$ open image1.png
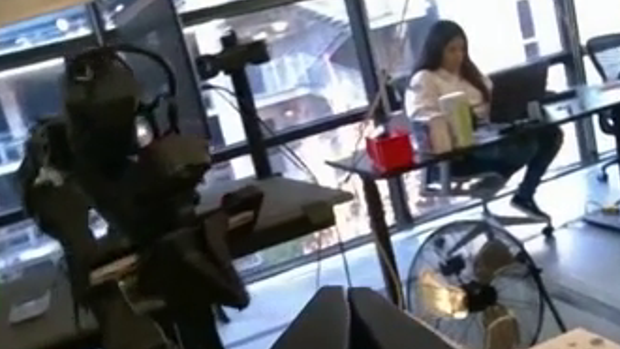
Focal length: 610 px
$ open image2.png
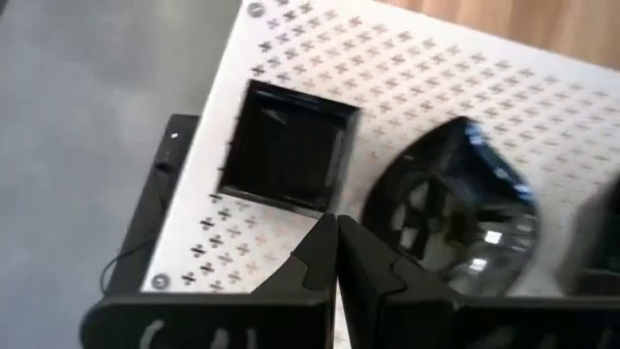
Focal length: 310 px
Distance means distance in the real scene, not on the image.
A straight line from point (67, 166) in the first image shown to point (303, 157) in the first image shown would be 3349 mm long.
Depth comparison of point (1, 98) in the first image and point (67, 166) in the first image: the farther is point (1, 98) in the first image.
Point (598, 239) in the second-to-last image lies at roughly 3289 mm from the camera.
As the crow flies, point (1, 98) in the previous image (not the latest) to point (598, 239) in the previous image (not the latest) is 3426 mm.
